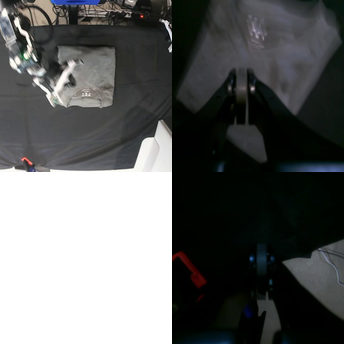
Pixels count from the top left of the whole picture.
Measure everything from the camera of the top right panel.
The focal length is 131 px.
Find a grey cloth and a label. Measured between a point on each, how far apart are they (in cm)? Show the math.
Grey cloth: pixel (263, 55), depth ≈ 21.3 cm
Label: pixel (255, 32), depth ≈ 21.9 cm
Gap in the image plane ≈ 4.1 cm
Depth gap = 21.9 - 21.3 = 0.6 cm
Distance = √(gap in the image plane² + depth gap²) = √(4.1² + 0.6²) = 4.1 cm
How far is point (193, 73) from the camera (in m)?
0.257
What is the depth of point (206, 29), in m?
0.254
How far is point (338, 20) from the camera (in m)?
0.196
